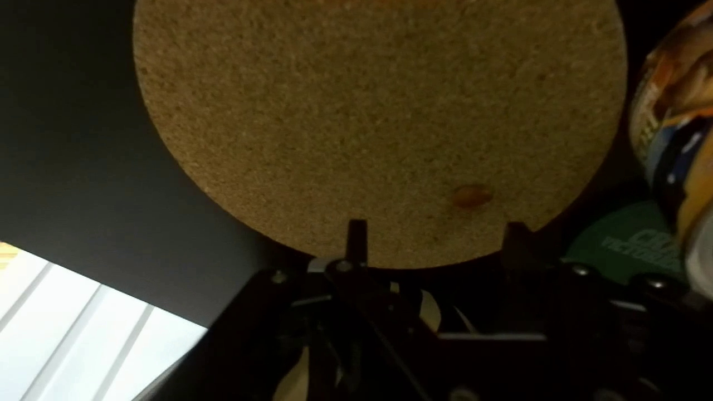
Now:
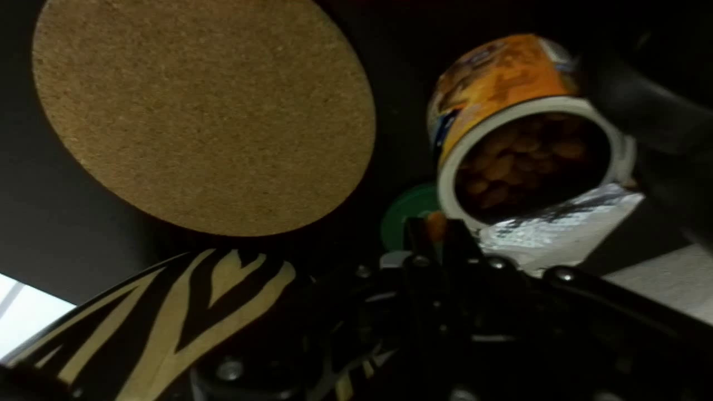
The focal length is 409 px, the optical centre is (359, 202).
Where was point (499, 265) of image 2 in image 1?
on the gripper
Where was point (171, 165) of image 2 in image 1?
[308, 188]
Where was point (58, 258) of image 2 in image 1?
[196, 285]
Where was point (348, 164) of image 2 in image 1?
[564, 173]
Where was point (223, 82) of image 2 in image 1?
[377, 68]
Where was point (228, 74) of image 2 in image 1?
[386, 54]
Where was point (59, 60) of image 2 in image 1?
[166, 67]
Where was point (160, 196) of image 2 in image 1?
[295, 225]
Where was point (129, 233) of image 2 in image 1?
[263, 262]
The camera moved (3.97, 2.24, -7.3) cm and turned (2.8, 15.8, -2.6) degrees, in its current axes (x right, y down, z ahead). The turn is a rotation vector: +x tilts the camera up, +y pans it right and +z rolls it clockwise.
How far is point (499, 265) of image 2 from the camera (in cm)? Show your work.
In image 1: it moves with the camera, so can't triangulate
Estimated depth ≈ 12.6 cm
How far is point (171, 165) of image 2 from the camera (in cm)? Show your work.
In image 1: (308, 188)
Lens distortion: small
Without the rotation = (308, 188) rotated by (-2.8, -15.8, 2.6) degrees = (187, 203)
Parallax in y = 203 - 165 = 38 px
Pixels from centre = 203 - 202 = 1 px
Depth = (focal length * move down - pixels from centre * move ahead) / parallax = (409 * 2.24 - 1 * (-7.3)) / 38 = (916.16 - (-7.3)) / 38 = 923.46 / 38 = 24.3 cm
